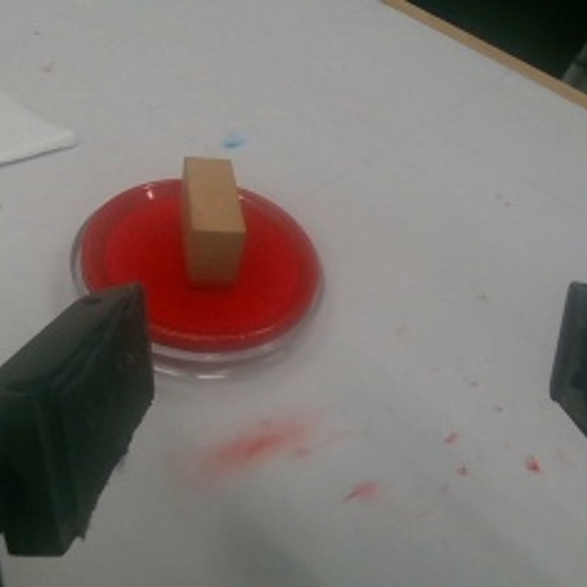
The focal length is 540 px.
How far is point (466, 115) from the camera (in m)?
0.336
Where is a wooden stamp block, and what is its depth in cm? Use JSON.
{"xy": [212, 222], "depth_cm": 15.0}
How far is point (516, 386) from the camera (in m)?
0.192
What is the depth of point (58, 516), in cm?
6.5
